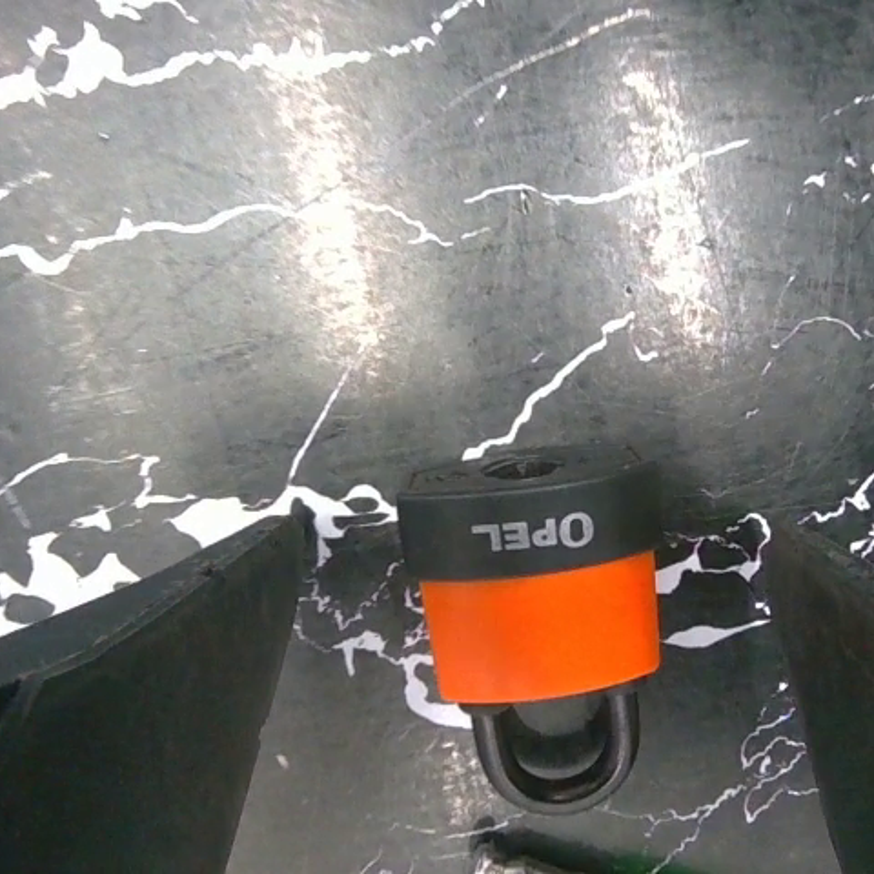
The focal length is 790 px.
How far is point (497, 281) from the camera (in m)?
0.148
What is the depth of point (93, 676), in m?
0.081
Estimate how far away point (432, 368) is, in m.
0.150
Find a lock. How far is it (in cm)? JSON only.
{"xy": [527, 527], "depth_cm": 13.0}
